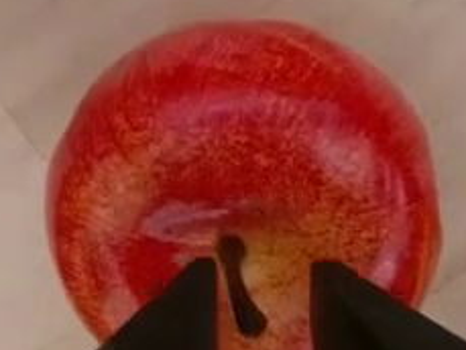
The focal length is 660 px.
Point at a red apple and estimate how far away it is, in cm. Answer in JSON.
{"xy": [243, 153], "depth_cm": 10.5}
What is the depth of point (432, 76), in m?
0.17
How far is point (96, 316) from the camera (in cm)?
11.5
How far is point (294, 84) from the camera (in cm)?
10.6
